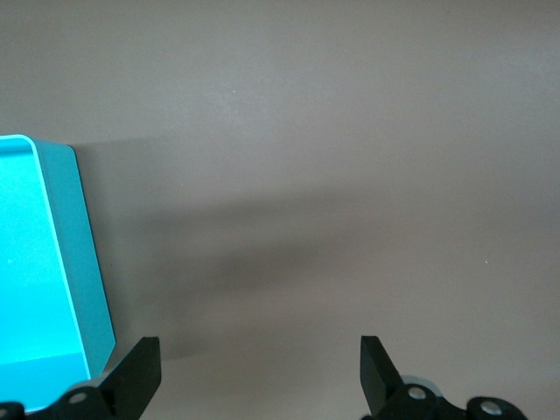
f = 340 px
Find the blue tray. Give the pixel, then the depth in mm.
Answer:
<82, 262>, 427 mm
